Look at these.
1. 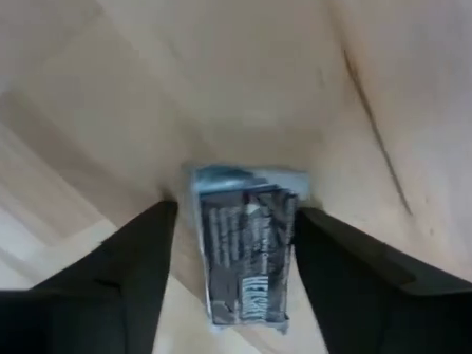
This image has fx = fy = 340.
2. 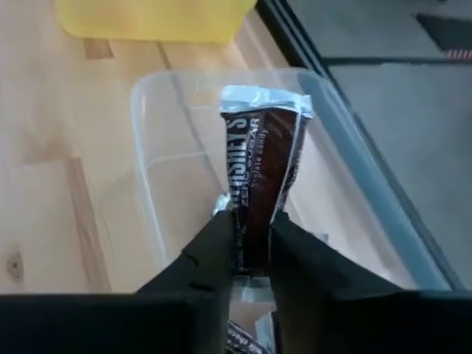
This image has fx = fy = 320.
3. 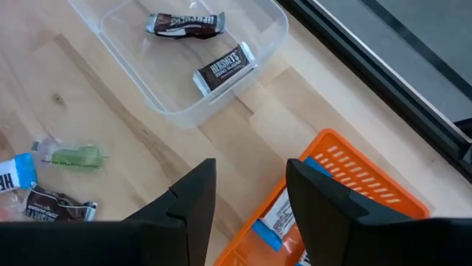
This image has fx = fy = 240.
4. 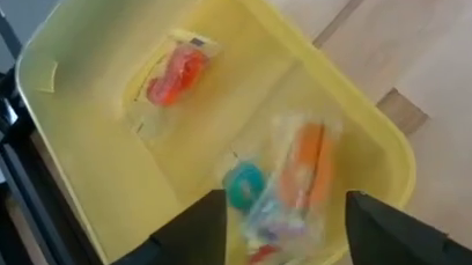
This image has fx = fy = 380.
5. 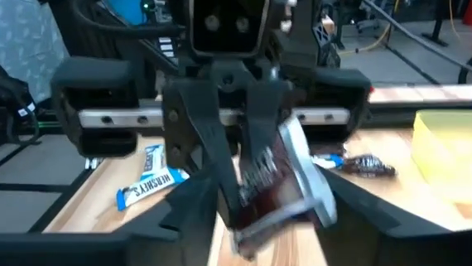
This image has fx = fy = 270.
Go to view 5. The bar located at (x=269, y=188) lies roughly 15mm from the fingertips.
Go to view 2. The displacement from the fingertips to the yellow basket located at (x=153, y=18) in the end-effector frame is 75mm left, 87mm up and 218mm forward.
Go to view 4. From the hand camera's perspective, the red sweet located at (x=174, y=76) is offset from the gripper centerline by 16mm up.
